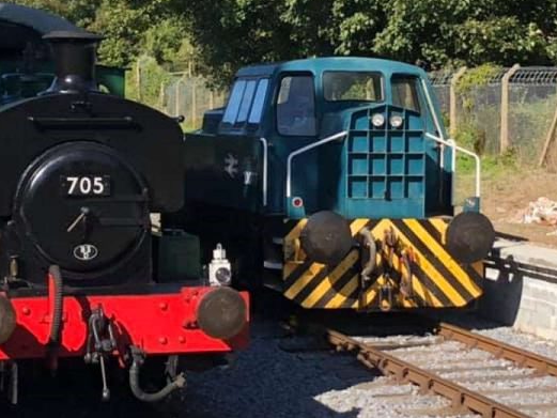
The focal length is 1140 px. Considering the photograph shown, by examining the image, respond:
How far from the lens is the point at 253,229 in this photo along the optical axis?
11748 mm

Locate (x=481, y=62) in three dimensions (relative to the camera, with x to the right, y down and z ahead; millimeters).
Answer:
(3895, -2812, 21886)

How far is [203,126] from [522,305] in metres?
4.74

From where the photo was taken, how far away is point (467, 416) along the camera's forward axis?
27.5 ft

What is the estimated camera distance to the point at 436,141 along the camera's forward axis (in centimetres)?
1158

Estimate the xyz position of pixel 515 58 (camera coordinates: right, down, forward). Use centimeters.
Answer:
(452, -287, 2173)

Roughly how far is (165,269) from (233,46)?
66.5 ft

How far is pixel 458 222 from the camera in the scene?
35.3 feet

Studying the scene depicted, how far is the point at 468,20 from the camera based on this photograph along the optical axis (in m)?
21.2

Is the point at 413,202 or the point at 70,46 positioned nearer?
the point at 70,46

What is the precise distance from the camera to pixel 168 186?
7523 mm

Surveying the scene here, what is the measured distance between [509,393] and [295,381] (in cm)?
170

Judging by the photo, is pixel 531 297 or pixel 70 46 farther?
pixel 531 297

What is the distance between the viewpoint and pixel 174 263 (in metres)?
8.01

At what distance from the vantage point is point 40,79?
8.35m

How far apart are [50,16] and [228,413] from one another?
423 cm

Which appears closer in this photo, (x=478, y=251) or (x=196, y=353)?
(x=196, y=353)

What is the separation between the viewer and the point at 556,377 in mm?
9570

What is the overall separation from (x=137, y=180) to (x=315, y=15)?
16525mm

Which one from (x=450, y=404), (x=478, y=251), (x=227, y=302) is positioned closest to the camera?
(x=227, y=302)

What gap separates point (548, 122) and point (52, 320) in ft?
44.0

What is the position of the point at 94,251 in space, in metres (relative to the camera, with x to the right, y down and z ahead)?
(-1.16, 0.27, 7.17)

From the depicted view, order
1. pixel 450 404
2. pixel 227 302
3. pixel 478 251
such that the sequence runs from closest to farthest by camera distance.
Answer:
pixel 227 302 < pixel 450 404 < pixel 478 251
